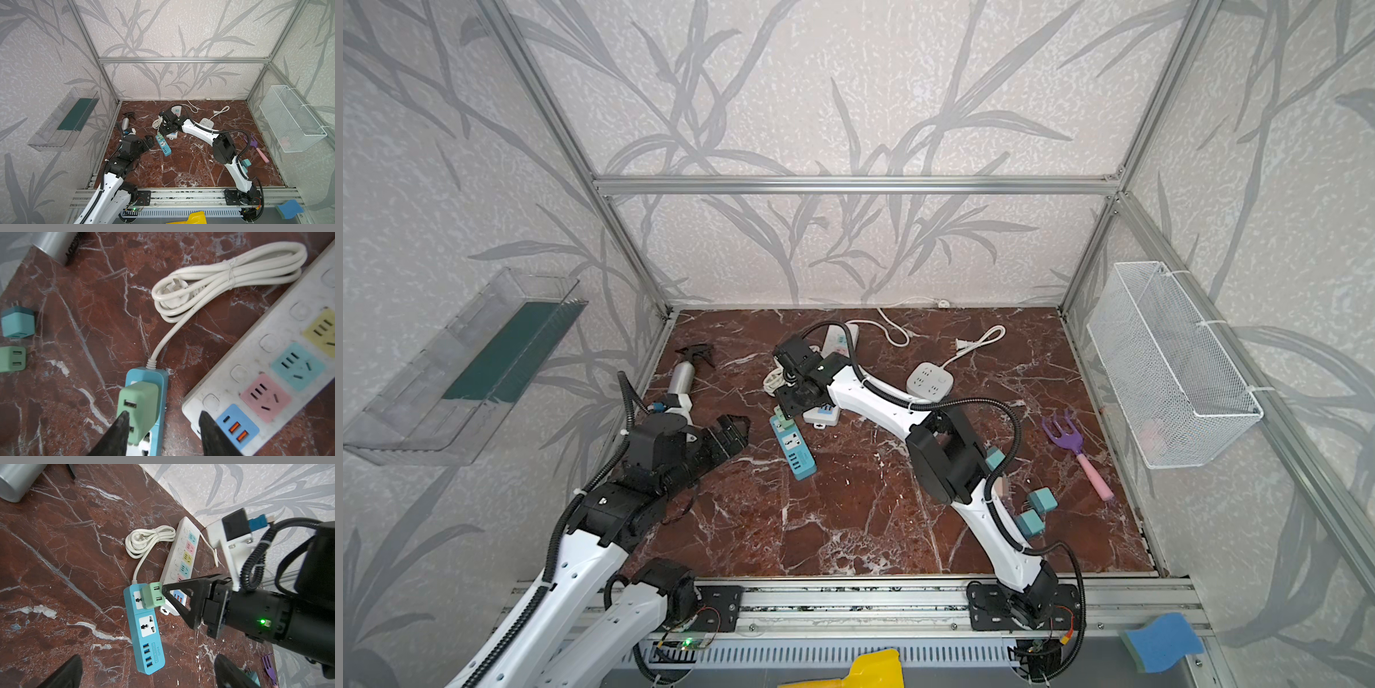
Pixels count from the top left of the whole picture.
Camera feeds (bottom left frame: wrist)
Measured only along the gripper's pointing direction, how far away from the fingertips is the blue strip located at (147, 639)? Answer in a sentence. The approach-axis offset between the TCP and the blue strip located at (147, 639) is 5.1 in.
does the gripper's pointing line pass within 2 in of the blue strip located at (147, 639) No
